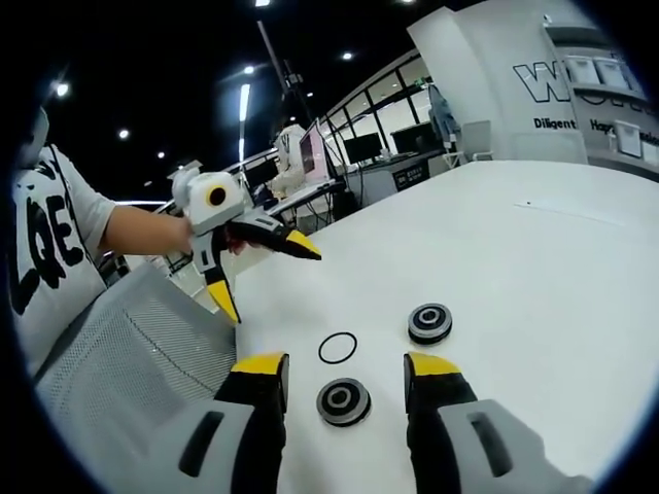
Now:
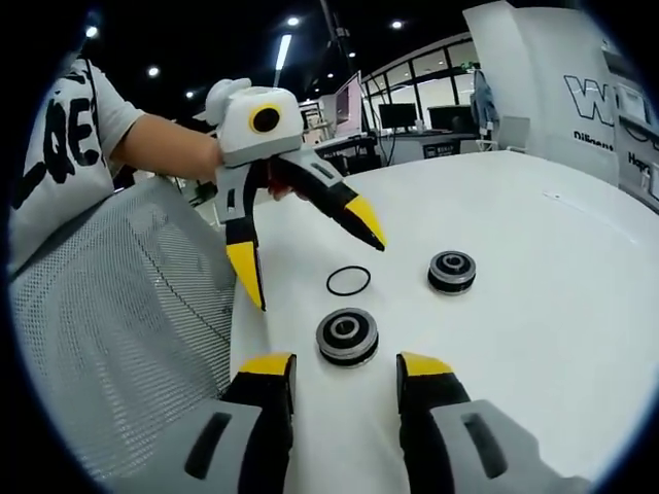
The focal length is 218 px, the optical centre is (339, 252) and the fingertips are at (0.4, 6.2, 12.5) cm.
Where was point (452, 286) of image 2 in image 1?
[431, 339]
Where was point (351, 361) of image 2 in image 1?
[349, 423]
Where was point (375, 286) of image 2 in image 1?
[361, 349]
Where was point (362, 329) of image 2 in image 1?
[354, 397]
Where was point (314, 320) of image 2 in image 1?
[313, 389]
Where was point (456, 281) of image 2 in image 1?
[434, 334]
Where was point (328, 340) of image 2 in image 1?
[327, 409]
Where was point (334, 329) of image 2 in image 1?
[330, 400]
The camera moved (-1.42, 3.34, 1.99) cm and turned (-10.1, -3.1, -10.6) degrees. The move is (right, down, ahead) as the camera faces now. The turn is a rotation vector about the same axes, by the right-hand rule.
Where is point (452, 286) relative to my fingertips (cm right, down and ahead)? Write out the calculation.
Same point in image 1: (431, 339)
Lens distortion: too large to triangulate
Depth ≈ 15.7 cm
Right of the camera ≈ 9.1 cm
Down from the camera ≈ 2.8 cm
Offset = (right, down, depth) − fingertips = (9.1, 2.8, 15.7) − (0.4, 6.2, 12.5) = (8.7, -3.4, 3.2) cm
Would closing now pinch that exact spot? no
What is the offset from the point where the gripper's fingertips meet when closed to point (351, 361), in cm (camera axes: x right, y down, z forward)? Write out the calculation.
Same point in image 1: (349, 423)
Lens distortion: too large to triangulate
Depth ≈ 12.6 cm
Right of the camera ≈ 0.7 cm
Down from the camera ≈ 7.0 cm
Offset = (right, down, depth) − fingertips = (0.7, 7.0, 12.6) − (0.4, 6.2, 12.5) = (0.3, 0.8, 0.1) cm
Would closing now pinch that exact spot? yes
